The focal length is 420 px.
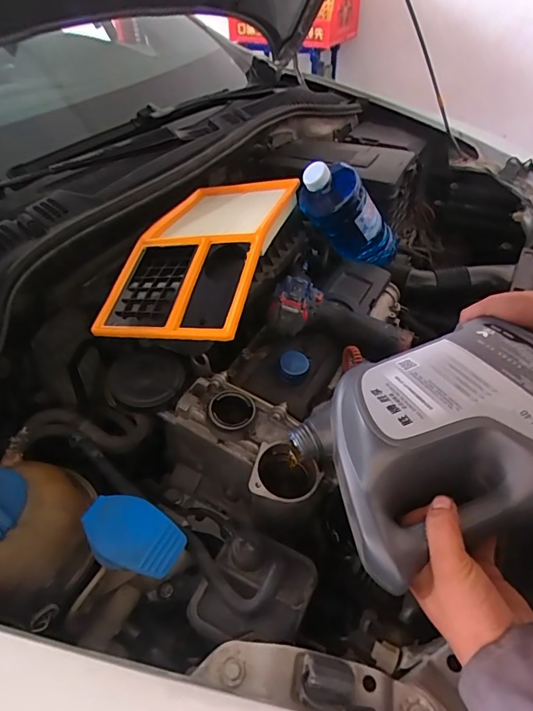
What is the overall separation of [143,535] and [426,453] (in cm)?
26.1

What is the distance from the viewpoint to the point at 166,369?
1.737ft

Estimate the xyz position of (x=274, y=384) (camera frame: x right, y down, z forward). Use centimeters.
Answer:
(1.1, 3.8, 55.2)

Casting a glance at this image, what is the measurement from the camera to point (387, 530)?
1.130 ft

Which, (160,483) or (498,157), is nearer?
(160,483)

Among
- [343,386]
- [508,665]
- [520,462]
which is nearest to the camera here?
[508,665]

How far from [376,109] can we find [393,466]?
1.166 metres

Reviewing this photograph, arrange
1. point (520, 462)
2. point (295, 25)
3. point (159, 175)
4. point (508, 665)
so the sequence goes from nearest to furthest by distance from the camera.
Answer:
point (508, 665), point (520, 462), point (159, 175), point (295, 25)

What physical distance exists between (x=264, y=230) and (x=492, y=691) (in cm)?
49.8

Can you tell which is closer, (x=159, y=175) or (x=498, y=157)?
(x=159, y=175)

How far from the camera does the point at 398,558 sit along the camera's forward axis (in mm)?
327

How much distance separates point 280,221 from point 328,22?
1864 millimetres

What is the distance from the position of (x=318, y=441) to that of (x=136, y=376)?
23.3cm

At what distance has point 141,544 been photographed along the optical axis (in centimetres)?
37.4

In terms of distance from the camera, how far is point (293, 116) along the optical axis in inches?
41.42

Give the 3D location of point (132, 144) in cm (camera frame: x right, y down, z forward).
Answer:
(-23.4, -37.0, 73.7)

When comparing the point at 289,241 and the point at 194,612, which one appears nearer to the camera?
the point at 194,612

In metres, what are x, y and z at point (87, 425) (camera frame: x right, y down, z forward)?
(-0.199, 0.078, 0.467)

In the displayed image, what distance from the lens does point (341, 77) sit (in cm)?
221.1

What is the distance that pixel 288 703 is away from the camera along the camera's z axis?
296 millimetres

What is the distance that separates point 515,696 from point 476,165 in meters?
1.086

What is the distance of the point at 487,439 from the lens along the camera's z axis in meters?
0.366

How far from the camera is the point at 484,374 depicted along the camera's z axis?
41.4 centimetres
